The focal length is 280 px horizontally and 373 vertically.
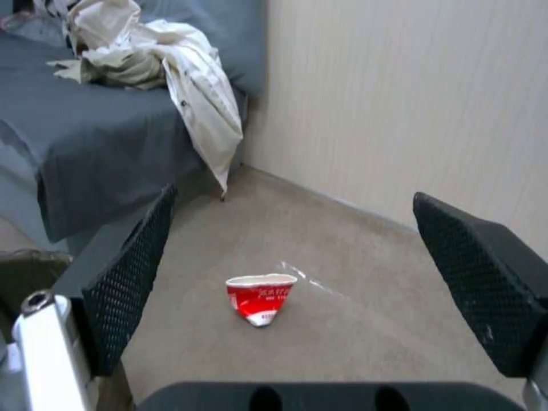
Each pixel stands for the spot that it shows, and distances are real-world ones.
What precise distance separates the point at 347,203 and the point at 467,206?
40.3cm

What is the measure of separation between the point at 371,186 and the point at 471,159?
1.044 feet

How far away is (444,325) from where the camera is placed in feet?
2.278

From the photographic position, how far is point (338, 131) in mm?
1051

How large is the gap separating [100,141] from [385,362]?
722mm

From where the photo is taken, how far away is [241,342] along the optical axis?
23.44 inches

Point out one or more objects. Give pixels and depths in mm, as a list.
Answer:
- crushed red-and-white paper cup (260, 297): 625 mm
- trash can (23, 274): 333 mm

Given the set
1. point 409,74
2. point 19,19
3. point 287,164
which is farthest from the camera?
point 19,19

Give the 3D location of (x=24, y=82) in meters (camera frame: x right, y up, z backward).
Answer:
(-0.687, 0.257, -0.757)

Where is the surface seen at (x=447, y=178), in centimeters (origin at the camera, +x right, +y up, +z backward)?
(57.6, 7.3, -93.2)

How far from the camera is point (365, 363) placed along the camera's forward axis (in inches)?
23.24

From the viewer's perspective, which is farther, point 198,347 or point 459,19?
point 459,19

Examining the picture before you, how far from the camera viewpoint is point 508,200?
2.864 feet

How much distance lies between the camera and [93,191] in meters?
0.622

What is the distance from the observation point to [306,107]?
42.45 inches

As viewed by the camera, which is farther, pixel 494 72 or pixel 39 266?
pixel 494 72

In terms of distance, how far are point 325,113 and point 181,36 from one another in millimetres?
545

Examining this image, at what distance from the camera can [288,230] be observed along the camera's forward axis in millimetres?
936
